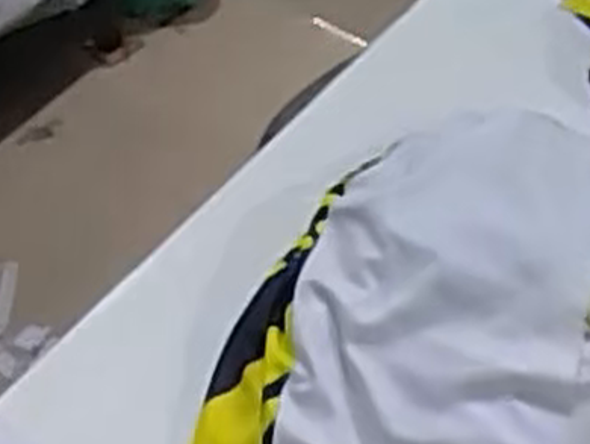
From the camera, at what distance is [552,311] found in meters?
0.638

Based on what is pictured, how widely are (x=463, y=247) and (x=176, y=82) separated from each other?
4.526 ft

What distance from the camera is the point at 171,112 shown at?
1.947 m

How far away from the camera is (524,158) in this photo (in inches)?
26.83

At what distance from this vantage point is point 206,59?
2.006 metres

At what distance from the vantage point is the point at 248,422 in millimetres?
632

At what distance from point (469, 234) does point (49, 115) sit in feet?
4.525

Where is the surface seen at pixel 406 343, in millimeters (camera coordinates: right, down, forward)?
(59, 64, 644)

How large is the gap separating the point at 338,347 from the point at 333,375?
15mm

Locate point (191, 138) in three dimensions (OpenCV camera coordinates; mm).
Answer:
(-167, -133, 1945)

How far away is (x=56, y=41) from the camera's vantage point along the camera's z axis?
6.337 feet

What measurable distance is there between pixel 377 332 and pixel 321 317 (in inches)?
1.24

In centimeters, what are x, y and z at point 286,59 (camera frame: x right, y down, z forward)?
(-1.4, -26.7, 201.6)

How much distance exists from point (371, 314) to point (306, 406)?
0.061m

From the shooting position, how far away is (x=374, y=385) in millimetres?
642

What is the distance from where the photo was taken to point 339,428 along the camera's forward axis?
2.069ft

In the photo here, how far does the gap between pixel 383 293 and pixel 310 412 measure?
0.076 m

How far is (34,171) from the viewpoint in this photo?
1.946m
